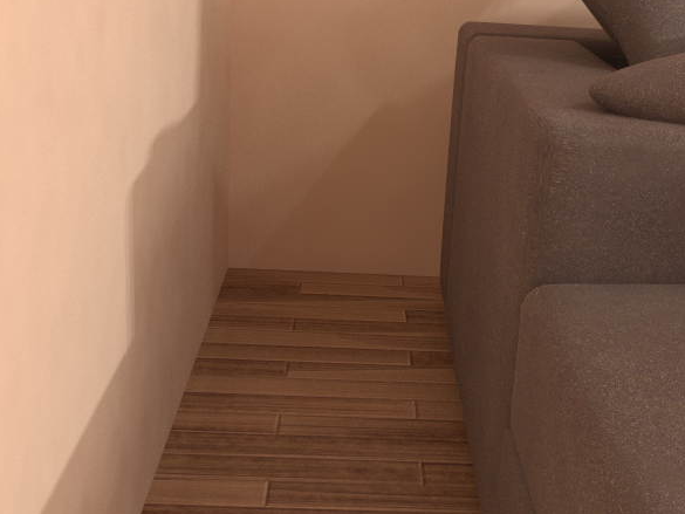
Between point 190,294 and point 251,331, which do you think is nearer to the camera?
point 190,294

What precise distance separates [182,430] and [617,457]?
1266 millimetres

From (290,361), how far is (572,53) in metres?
0.94

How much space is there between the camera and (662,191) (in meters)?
1.40

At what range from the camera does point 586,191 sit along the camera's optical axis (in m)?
1.40

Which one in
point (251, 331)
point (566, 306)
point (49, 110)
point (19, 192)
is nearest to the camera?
point (19, 192)

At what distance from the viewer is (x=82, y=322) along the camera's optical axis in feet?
4.43

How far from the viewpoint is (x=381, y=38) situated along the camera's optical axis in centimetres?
277

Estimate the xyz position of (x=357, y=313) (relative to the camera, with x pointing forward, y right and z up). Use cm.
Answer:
(271, 4, -15)

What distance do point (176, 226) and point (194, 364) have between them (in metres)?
0.46

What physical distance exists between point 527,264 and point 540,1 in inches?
58.0

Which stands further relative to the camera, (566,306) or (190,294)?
(190,294)

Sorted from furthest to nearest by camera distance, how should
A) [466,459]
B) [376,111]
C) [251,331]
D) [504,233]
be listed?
[376,111] > [251,331] > [466,459] > [504,233]

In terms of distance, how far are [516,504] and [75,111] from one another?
77 cm

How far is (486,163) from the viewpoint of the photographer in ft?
6.09

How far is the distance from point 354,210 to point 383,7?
57 cm

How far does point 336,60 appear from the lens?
2788 mm

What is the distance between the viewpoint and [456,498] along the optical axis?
6.23ft

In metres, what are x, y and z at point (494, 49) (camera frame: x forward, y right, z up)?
(2.07, 0.31, 0.42)

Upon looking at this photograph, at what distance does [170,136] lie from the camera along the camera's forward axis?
6.32 feet

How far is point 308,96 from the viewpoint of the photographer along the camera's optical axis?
2.82 m

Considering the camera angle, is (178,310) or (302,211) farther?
(302,211)

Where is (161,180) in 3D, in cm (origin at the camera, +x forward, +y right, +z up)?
(185, -32, 13)
